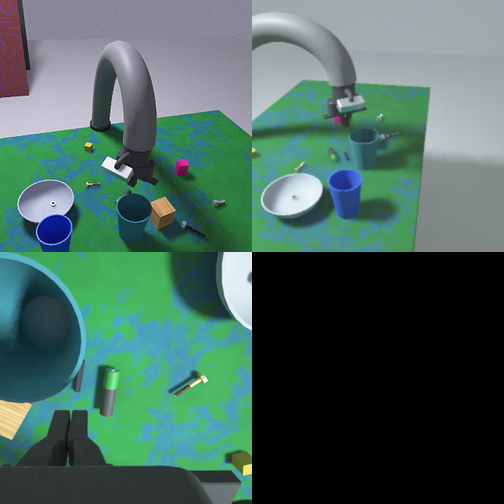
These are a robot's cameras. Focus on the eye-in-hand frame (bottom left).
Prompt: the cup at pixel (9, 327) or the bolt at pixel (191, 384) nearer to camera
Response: the cup

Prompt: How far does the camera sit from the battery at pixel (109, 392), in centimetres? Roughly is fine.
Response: 22 centimetres

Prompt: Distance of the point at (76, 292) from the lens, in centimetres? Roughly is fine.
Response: 19 centimetres

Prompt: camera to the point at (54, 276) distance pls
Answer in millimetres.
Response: 90 millimetres

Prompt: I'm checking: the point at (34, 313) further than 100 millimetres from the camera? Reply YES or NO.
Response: YES

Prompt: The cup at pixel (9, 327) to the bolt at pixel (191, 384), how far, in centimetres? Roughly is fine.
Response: 23 centimetres

